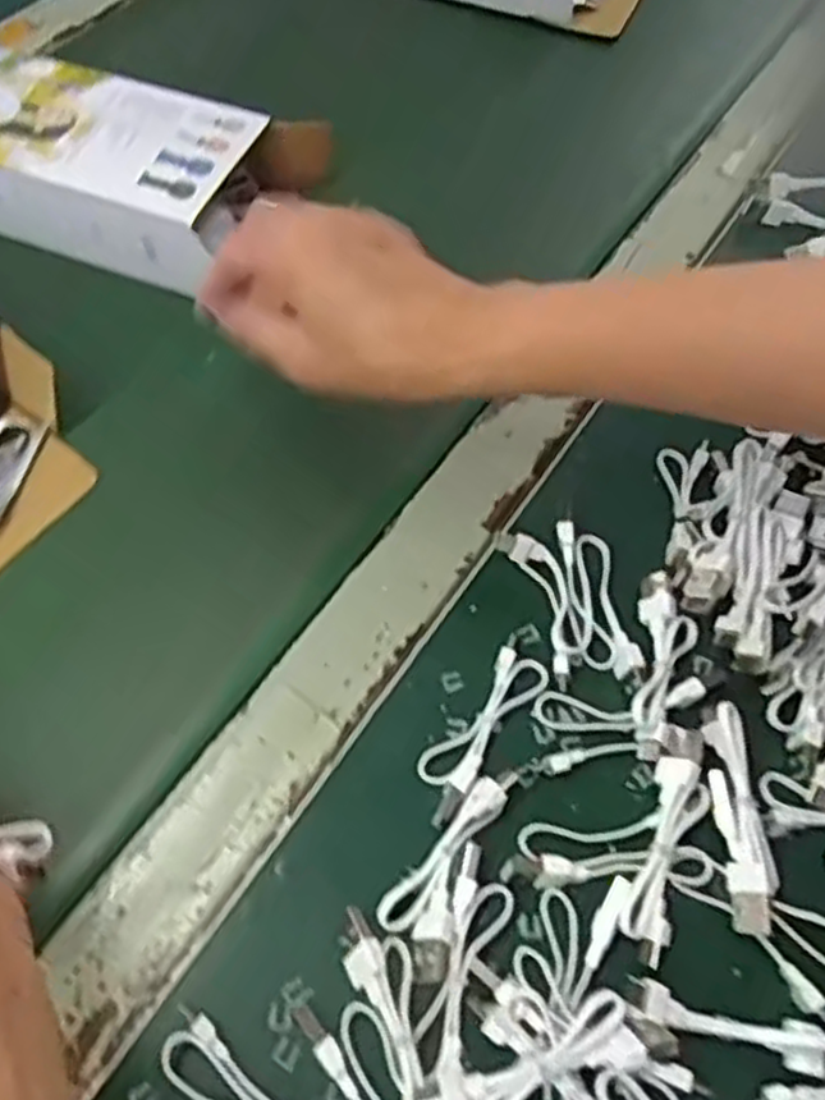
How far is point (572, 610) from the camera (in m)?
0.38
